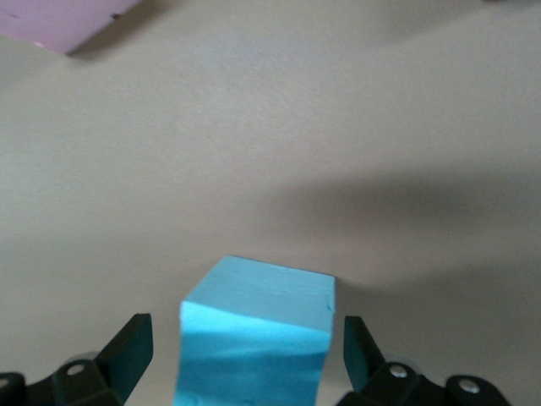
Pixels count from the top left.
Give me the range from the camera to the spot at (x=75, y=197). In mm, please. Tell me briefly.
The spot at (x=75, y=197) is at a depth of 211mm.
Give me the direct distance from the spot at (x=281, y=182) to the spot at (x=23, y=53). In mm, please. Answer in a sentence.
The spot at (x=281, y=182) and the spot at (x=23, y=53) sit about 182mm from each other.
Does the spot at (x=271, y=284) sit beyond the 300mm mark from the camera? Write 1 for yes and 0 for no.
0
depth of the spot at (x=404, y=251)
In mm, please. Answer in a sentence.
Relative to the camera, the spot at (x=404, y=251) sits at a depth of 175mm.
